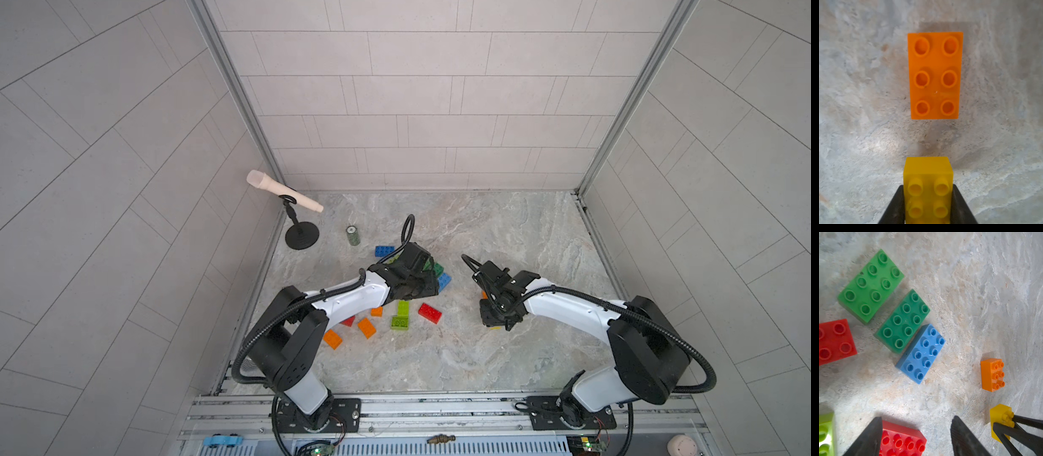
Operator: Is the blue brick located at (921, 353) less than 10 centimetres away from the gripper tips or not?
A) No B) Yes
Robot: B) Yes
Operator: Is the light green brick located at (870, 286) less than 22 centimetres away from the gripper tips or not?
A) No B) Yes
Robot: B) Yes
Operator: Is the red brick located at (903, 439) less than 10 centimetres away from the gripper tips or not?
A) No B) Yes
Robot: B) Yes
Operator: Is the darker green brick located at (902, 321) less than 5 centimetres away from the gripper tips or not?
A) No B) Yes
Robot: A) No
